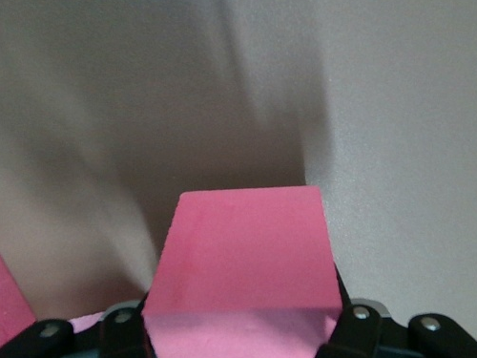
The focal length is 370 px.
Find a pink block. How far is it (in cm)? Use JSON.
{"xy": [245, 292], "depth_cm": 11.4}
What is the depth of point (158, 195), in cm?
16.9
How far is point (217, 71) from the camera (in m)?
0.155
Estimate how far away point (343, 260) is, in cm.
19.2
